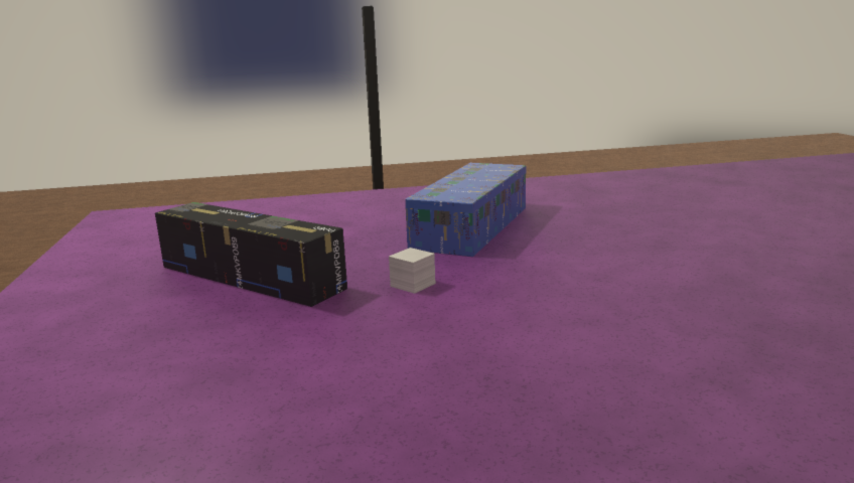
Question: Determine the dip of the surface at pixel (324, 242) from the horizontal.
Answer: 89°

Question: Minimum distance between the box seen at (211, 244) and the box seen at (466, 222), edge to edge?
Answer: 5.1 inches

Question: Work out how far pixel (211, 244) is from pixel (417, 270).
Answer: 8.7 inches

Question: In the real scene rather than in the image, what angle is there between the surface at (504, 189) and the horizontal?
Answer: 89°

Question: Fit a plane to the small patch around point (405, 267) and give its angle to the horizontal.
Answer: 89°

